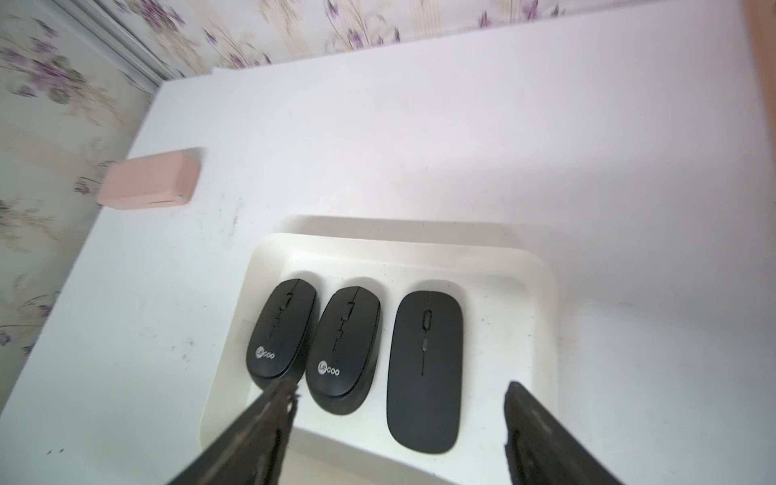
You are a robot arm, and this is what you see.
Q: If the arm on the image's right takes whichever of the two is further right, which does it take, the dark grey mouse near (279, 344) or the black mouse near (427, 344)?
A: the black mouse
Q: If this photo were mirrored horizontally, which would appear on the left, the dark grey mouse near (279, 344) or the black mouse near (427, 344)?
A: the black mouse
